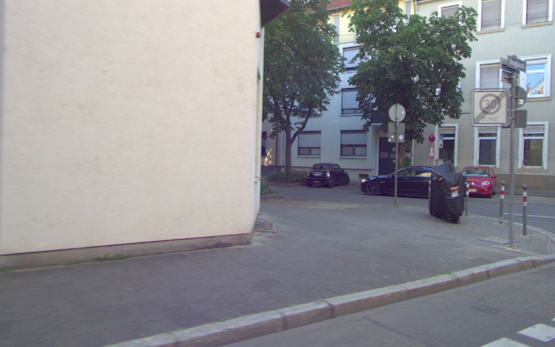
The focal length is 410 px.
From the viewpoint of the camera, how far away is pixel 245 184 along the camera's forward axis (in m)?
6.74

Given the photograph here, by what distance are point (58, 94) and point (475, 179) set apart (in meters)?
19.3

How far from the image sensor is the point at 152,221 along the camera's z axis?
590 cm

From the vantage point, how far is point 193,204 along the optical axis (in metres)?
6.23

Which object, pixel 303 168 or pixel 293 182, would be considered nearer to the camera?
pixel 293 182

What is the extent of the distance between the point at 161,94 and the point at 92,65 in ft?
3.11

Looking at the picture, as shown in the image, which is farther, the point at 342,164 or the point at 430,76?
the point at 342,164

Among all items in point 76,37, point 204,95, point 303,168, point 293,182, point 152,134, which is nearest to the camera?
point 76,37

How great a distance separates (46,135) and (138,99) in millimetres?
1225

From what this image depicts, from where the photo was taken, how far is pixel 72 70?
5250 millimetres

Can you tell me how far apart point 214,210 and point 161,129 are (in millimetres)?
1451

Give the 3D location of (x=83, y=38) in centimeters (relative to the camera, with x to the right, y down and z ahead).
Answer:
(-252, -168, 533)

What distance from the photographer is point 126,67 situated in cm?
563

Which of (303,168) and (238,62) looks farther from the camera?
(303,168)

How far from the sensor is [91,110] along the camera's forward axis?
539 cm

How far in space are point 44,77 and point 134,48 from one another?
118 cm

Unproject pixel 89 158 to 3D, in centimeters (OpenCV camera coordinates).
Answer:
(-245, -19, 541)

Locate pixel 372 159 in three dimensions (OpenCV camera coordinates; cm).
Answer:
(676, -95, 2938)

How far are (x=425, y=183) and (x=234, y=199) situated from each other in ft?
28.2

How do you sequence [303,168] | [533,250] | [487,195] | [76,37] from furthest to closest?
[303,168] > [487,195] > [533,250] > [76,37]

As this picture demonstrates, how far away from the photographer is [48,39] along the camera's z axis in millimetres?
5088

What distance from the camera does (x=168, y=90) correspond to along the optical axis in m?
5.94

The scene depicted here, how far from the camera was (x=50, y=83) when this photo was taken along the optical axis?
5.12 metres
